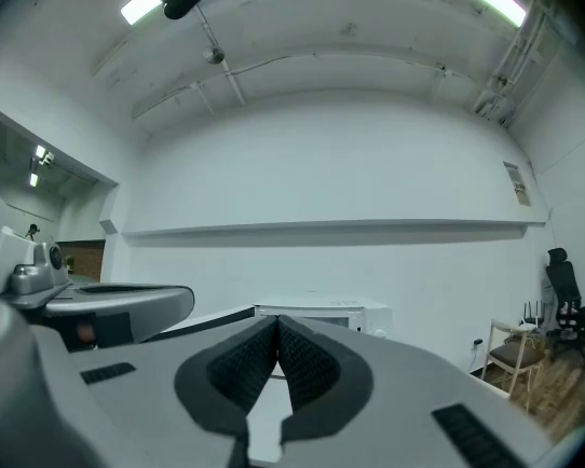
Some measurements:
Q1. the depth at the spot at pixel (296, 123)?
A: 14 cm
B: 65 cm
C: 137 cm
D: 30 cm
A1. C

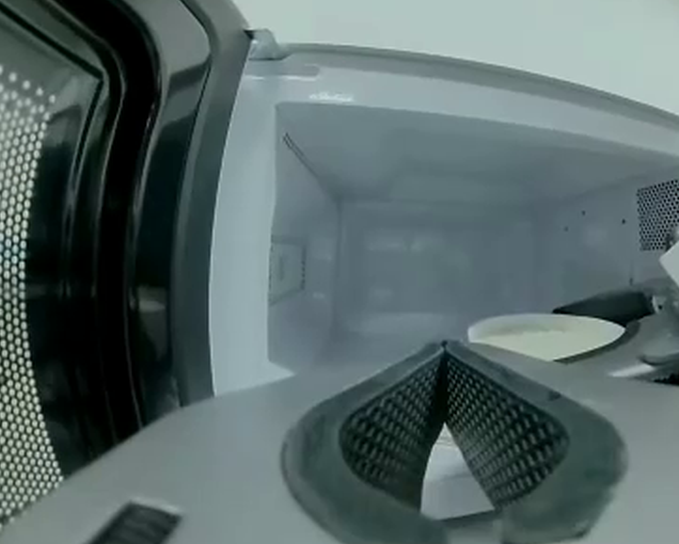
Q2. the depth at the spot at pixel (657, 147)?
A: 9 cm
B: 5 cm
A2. A

